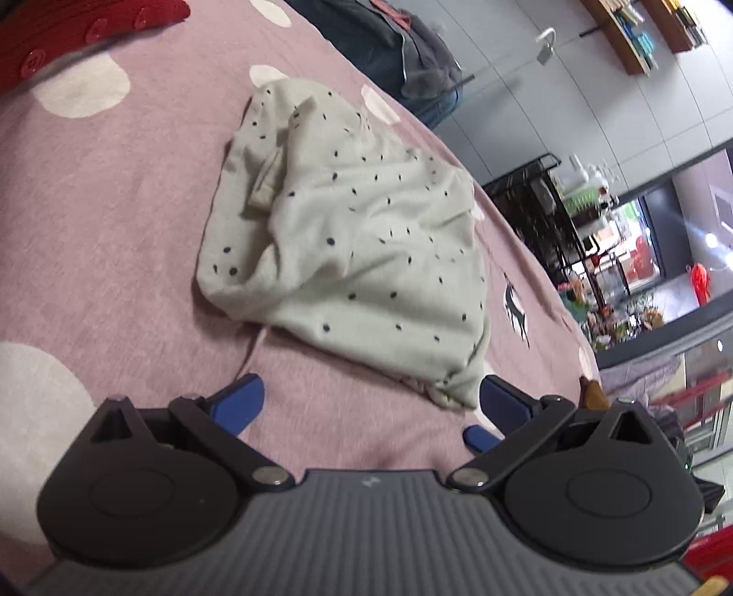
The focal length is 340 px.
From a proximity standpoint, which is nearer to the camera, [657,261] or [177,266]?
[177,266]

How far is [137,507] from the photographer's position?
0.139ft

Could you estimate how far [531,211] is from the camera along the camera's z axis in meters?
1.05

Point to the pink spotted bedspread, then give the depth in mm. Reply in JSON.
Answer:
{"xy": [114, 220], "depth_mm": 124}

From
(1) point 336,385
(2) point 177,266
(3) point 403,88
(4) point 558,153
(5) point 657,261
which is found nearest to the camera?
(2) point 177,266

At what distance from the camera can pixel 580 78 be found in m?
1.04

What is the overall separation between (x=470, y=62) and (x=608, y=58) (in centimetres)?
64.9

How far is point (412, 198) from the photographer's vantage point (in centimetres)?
28.2

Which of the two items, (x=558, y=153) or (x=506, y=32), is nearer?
(x=506, y=32)

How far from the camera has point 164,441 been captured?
0.08 metres

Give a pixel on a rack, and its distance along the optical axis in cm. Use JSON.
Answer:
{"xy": [549, 206], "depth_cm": 99.4}

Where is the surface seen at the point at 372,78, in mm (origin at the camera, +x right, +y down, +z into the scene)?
(2, -576, 767)

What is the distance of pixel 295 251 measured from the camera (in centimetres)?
15.6

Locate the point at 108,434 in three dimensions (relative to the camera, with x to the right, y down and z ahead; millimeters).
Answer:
(-73, 37, 68)

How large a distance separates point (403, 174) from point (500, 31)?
1389mm

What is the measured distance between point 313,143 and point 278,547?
21.0 centimetres

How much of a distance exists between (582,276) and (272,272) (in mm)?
4987

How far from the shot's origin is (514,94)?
1204mm

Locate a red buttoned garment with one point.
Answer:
[68,27]

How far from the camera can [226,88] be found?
0.689 ft
